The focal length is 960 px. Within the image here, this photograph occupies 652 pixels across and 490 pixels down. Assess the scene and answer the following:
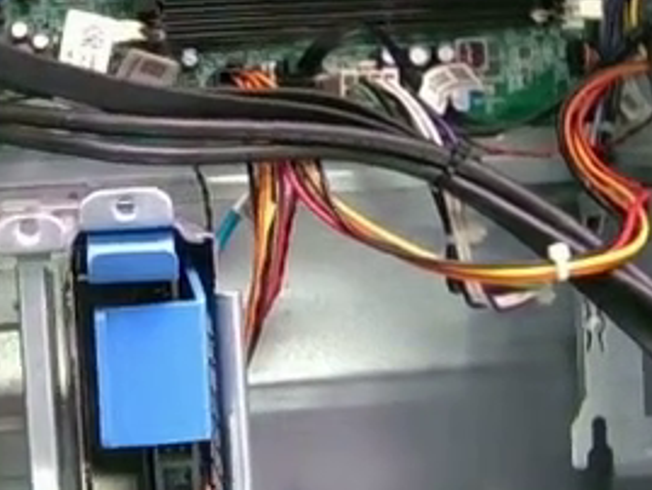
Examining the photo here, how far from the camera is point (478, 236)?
28.7cm

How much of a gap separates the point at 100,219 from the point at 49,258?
1.3 centimetres

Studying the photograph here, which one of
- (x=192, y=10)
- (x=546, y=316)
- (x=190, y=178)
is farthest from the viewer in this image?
(x=546, y=316)

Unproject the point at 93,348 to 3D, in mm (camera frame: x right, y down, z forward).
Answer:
(-44, 19, 177)

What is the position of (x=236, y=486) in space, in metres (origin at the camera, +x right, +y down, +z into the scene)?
(-0.018, 0.048, 0.193)

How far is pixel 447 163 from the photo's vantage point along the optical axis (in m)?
0.271

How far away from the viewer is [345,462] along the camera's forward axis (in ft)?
1.161

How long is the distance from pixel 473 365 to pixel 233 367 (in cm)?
18.6

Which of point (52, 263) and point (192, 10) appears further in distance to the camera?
point (192, 10)

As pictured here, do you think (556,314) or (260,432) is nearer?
(260,432)

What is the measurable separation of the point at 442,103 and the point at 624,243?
3.32 inches

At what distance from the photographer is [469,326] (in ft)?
1.190

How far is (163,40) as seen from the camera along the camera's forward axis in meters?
0.300

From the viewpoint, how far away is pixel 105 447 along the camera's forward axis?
0.587 feet

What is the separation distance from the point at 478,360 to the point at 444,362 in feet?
0.042

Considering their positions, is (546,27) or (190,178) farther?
(546,27)

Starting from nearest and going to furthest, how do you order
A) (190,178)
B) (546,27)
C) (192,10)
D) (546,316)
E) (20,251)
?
(20,251) → (190,178) → (192,10) → (546,27) → (546,316)

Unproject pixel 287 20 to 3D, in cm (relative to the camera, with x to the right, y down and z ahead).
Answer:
(-1.3, -7.3, 31.1)

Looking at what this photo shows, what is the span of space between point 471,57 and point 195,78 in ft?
0.304

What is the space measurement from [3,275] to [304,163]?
0.395ft

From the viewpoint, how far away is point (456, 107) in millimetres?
332

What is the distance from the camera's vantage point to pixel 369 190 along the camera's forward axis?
34.7 cm

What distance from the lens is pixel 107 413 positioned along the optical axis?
0.175 m
